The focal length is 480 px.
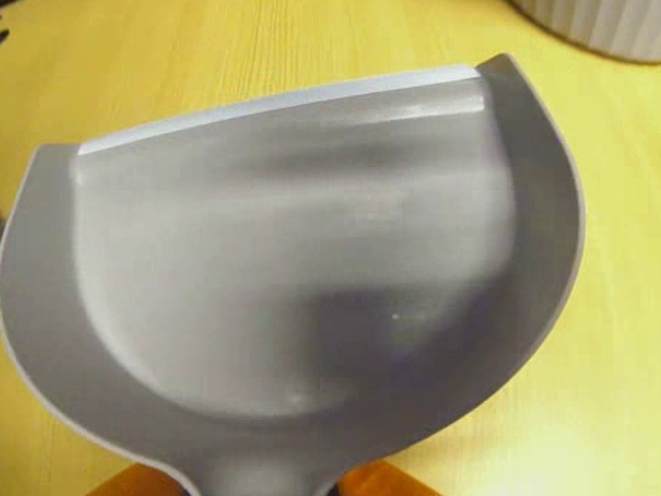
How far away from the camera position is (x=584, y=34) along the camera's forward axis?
236mm

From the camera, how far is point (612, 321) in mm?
187

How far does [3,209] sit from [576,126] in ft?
1.294

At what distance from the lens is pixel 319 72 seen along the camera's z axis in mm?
281

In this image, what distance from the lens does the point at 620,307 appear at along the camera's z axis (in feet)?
0.621

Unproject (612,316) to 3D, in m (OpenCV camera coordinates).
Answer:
(0.133, 0.036, 0.188)

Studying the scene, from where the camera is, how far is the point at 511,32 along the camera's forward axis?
266 mm

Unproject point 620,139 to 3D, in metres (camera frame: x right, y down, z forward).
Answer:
(0.168, -0.066, 0.223)

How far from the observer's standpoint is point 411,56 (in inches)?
10.70

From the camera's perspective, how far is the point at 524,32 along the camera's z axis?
0.264 m

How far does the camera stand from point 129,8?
1.178ft

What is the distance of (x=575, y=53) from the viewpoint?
0.822 ft

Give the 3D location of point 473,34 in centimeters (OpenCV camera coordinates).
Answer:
(10.0, -15.6, 27.0)
